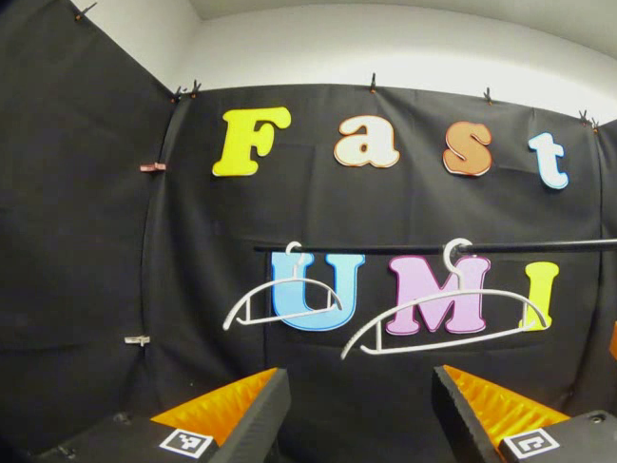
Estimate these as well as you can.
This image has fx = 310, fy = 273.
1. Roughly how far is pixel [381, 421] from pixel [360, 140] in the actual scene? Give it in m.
1.182 meters
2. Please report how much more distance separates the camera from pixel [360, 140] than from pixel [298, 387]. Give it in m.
0.153 meters
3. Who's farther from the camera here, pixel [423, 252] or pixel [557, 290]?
Pixel [557, 290]
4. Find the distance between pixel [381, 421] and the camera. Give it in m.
0.865 meters
